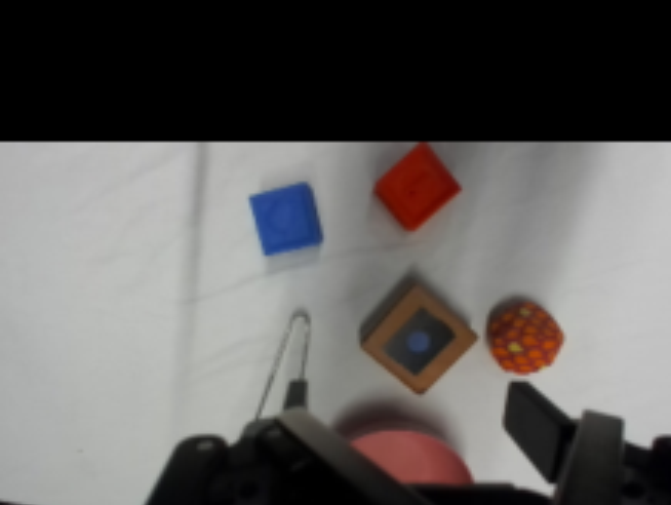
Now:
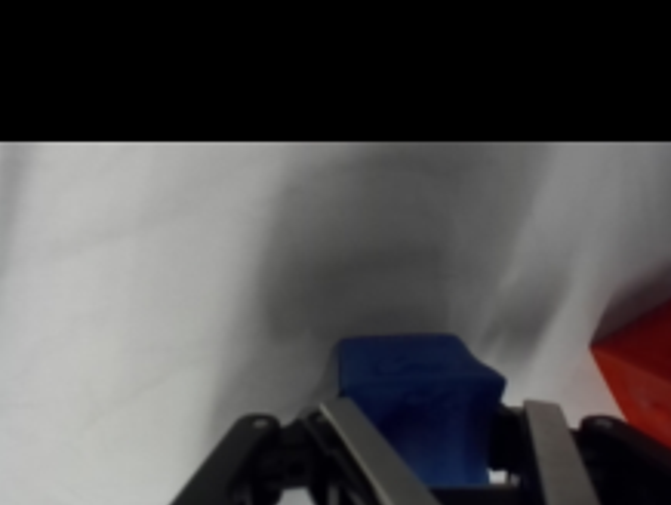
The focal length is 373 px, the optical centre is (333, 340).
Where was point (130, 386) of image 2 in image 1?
[169, 238]
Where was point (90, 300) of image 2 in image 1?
[148, 198]
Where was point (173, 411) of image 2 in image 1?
[189, 248]
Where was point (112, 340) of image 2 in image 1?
[159, 216]
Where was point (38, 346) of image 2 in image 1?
[128, 223]
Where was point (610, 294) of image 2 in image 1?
[376, 162]
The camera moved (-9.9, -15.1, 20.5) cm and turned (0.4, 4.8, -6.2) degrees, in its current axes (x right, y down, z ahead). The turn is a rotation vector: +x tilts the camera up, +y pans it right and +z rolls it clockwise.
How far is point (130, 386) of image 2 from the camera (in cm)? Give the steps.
In image 1: (169, 238)
Lens distortion: small
Corrected for the turn = (169, 238) rotated by (-0.4, -4.8, 6.2) degrees = (143, 217)
Parallax in y = 217 - 386 = -169 px
Pixels from centre = 217 - 340 = -123 px
Depth = (focal length * move down - pixels from centre * move ahead) / parallax = (373 * (-15.1) - (-123) * 20.5) / (-169) = (-5632.3 - (-2521.5)) / (-169) = -3110.8 / (-169) = 18.4 cm
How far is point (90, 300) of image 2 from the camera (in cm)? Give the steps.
In image 1: (148, 198)
Lens distortion: small
Corrected for the turn = (148, 198) rotated by (-0.4, -4.8, 6.2) degrees = (125, 173)
Parallax in y = 173 - 300 = -127 px
Pixels from centre = 173 - 340 = -167 px
Depth = (focal length * move down - pixels from centre * move ahead) / parallax = (373 * (-15.1) - (-167) * 20.5) / (-127) = (-5632.3 - (-3423.5)) / (-127) = -2208.8 / (-127) = 17.4 cm
